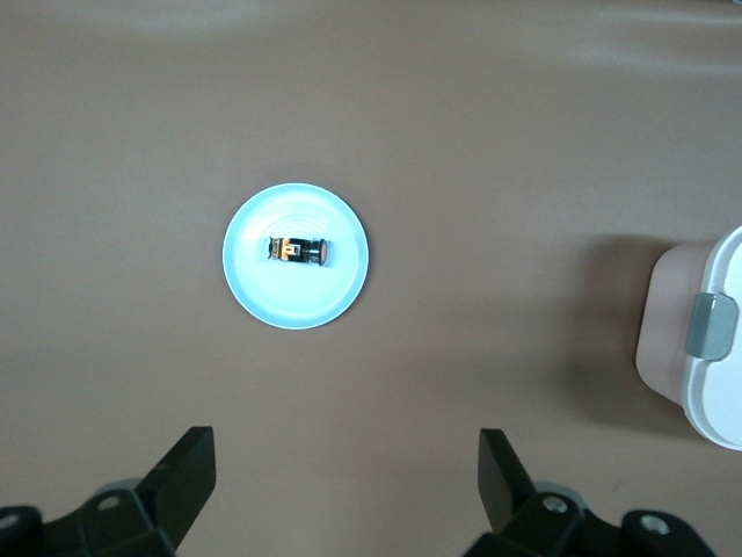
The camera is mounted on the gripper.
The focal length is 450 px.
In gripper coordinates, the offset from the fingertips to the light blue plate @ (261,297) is 5 inches left, 0 inches up and 17 inches forward.
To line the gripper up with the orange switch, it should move 3 inches left and 3 inches up.
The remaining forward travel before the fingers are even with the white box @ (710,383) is 11 inches.
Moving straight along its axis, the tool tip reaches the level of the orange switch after 16 inches.
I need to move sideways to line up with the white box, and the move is 13 inches right.
